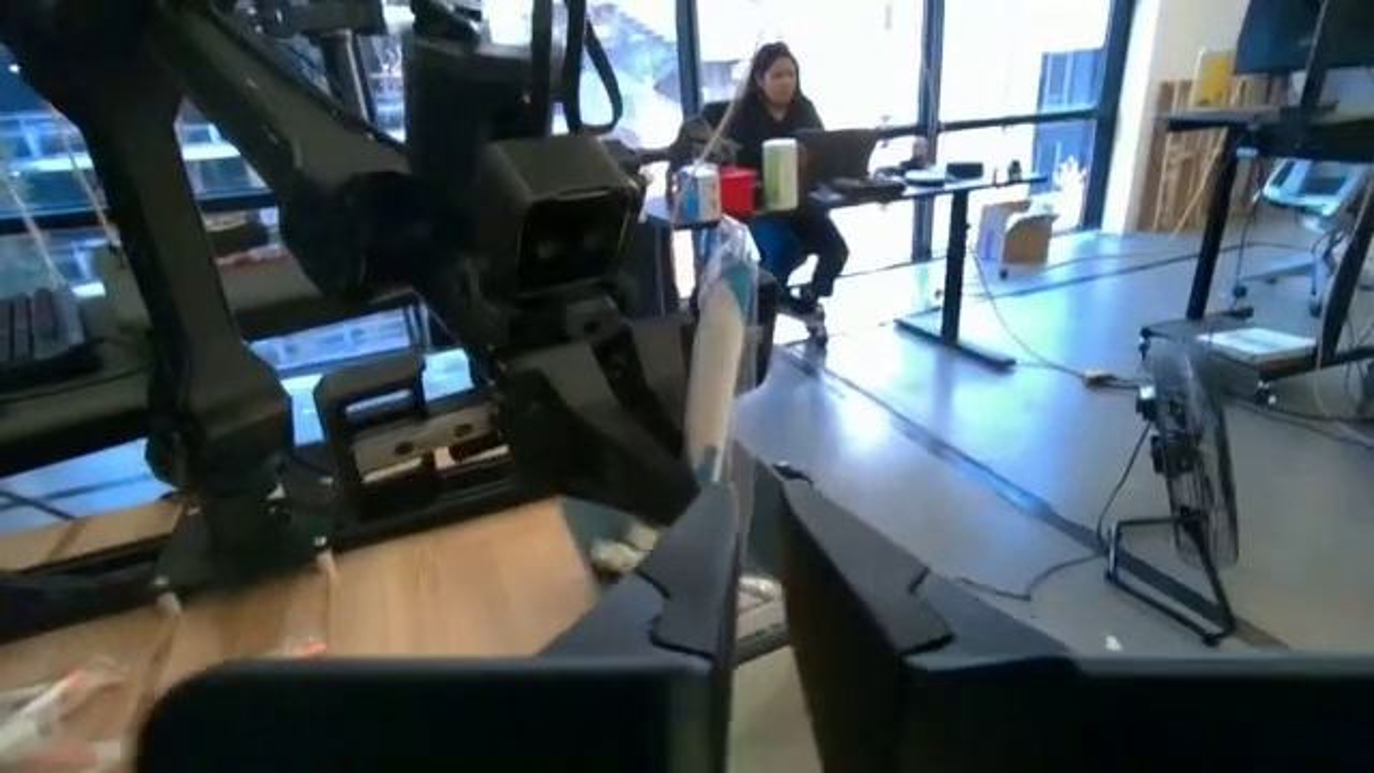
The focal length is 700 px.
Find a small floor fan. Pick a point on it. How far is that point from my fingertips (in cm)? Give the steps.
Where the fingertips would meet: at (768, 504), depth ~ 10.9 cm
Small floor fan: at (1181, 398), depth ~ 158.6 cm
Ahead = object depth - fingertip depth = 158.6 - 10.9 = 147.7 cm
Right of the fingertips ~ 109.9 cm
Down from the fingertips ~ 1.0 cm
Total distance = sqrt(ahead**2 + right**2 + down**2) = sqrt(147.7**2 + 109.9**2 + 1.0**2) = 184.1 cm
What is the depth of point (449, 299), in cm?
28.9
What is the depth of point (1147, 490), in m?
2.05
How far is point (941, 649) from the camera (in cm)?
5.7
